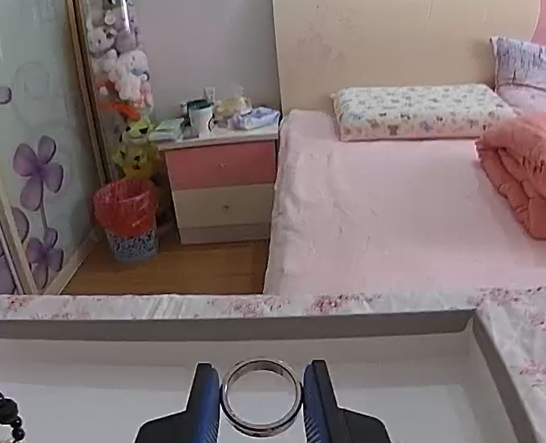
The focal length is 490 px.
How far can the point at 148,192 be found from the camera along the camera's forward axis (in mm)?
1973

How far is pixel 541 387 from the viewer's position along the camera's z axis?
0.24m

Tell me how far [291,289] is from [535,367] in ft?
2.25

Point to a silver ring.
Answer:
(240, 415)

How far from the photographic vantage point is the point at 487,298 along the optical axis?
0.33 metres

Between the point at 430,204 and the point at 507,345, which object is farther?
the point at 430,204

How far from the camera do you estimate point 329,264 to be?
1.00 m

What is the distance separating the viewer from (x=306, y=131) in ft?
6.04

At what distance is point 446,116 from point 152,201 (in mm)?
1185

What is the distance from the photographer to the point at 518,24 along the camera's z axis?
186.8cm

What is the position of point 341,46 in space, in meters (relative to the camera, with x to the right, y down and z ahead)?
(0.290, -0.740, 1.981)

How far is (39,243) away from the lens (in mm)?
1716

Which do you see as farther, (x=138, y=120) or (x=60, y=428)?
(x=138, y=120)

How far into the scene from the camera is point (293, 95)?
2069mm

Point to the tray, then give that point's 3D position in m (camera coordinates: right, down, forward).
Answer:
(224, 331), at (-0.028, 0.063, 0.281)

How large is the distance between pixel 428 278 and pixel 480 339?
2.294 feet

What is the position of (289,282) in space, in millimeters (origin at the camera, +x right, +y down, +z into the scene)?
(31, 118, 957)

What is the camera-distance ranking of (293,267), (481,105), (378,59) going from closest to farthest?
1. (293,267)
2. (481,105)
3. (378,59)

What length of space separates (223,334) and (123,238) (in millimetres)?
1759
